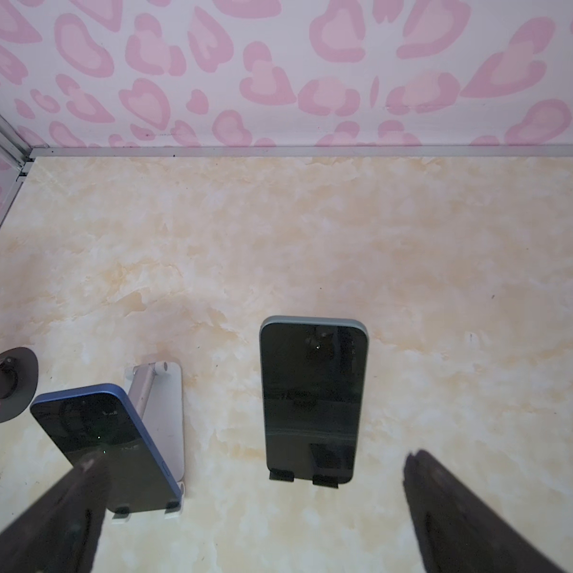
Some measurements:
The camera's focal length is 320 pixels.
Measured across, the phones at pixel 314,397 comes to 71 mm.
